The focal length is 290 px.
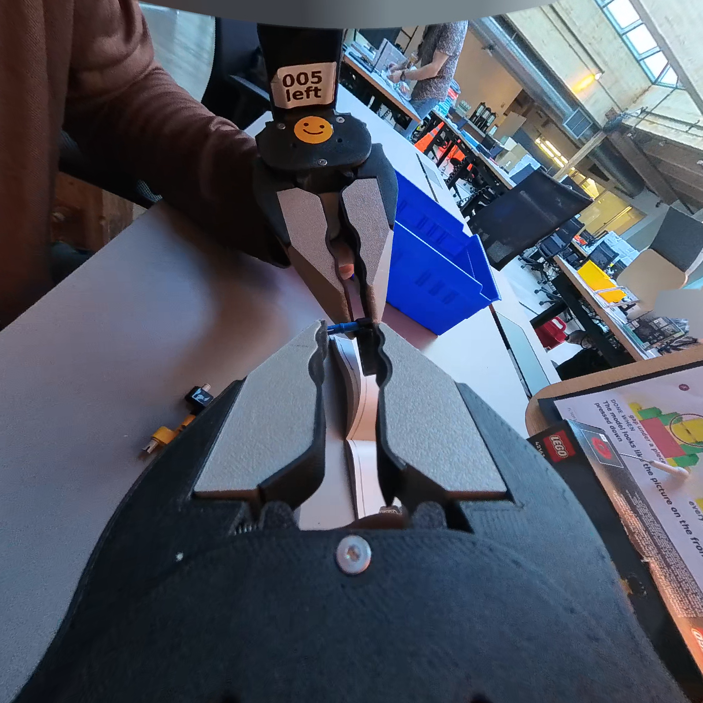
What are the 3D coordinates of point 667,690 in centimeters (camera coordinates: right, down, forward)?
(4.3, 4.6, 4.0)

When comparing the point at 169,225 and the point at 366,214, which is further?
the point at 169,225

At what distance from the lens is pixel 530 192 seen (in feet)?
4.67

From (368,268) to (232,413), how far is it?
113 mm

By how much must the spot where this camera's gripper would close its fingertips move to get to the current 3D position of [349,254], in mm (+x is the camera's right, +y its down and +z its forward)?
(-1, -61, 75)

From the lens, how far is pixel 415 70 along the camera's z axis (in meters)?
2.45

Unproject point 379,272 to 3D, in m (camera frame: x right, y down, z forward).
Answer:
(0.016, -0.045, 0.167)

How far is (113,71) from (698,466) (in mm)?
601

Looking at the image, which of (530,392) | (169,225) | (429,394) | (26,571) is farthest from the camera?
(530,392)

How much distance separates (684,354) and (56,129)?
57.0 centimetres

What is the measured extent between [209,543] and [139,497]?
0.79 inches

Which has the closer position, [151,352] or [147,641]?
[147,641]

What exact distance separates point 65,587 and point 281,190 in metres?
0.23

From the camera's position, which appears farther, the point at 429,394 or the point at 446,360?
the point at 446,360

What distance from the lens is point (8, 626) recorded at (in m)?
0.12

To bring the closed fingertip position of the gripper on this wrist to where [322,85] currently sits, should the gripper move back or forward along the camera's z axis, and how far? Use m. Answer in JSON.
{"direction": "forward", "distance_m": 0.032}

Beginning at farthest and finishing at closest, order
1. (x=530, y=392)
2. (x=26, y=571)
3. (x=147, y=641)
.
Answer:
(x=530, y=392) → (x=26, y=571) → (x=147, y=641)

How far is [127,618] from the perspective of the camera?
4.3cm

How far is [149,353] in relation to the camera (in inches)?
8.26

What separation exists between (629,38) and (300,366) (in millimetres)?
8144

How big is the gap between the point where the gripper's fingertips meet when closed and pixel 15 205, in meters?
0.24

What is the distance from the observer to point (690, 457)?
251 mm

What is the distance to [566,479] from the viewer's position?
22.1cm

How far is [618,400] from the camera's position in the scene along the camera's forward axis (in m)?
0.30

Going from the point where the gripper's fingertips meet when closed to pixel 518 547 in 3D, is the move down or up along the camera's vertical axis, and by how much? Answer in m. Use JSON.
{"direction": "down", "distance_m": 0.050}

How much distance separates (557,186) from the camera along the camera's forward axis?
1.33 metres

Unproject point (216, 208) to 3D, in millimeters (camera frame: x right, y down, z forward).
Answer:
(-130, -138, 285)
